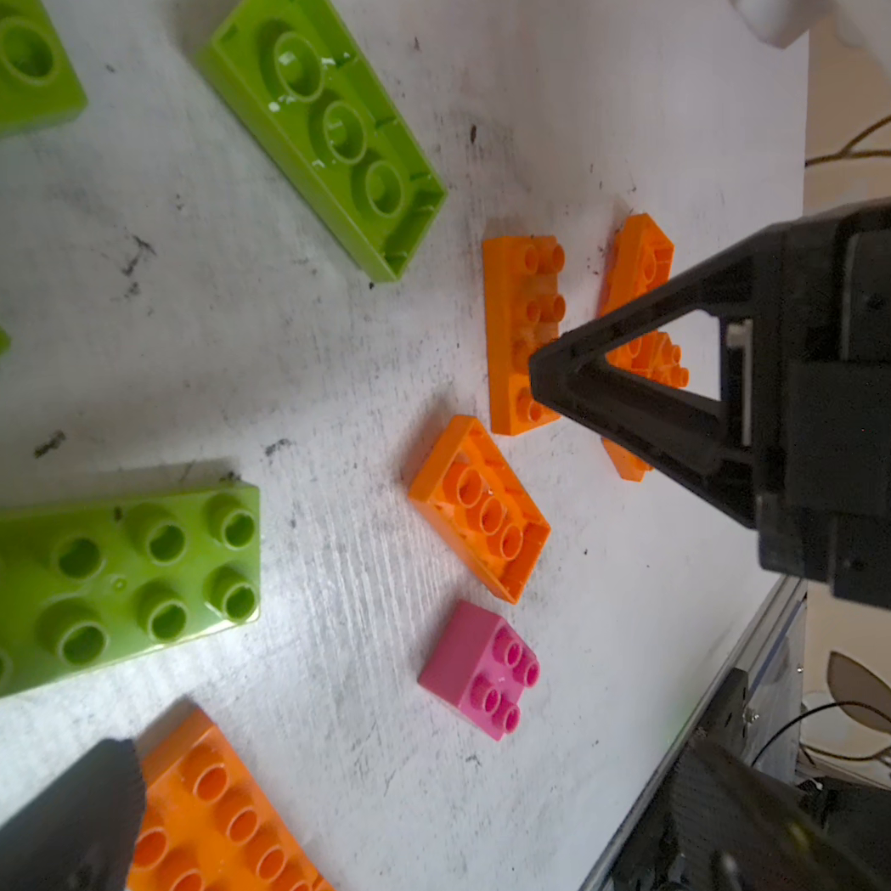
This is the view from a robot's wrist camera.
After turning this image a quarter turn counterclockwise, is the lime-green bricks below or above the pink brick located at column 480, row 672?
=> Below
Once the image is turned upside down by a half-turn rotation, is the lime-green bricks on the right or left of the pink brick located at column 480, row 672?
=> Right
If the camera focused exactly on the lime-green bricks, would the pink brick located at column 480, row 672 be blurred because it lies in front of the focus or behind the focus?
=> Behind the focus
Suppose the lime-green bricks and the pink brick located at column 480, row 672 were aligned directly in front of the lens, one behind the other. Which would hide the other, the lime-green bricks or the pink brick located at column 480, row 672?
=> The lime-green bricks
